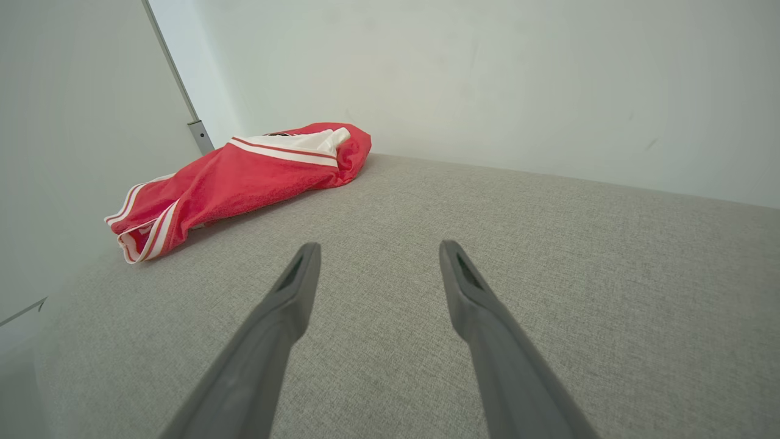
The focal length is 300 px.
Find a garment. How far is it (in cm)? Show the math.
Pixel: (244, 177)
Edge pixels: (111, 230), (364, 131)
Span in the image = sqrt((364 - 111)^2 + (230 - 131)^2) = 272 px
True span: about 34.9 cm
Distance = focal length * true span / span in the image = 300 * 34.9 / 272 = 38.5 cm
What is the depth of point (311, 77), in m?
0.73
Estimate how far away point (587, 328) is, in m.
0.17
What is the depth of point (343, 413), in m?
0.16
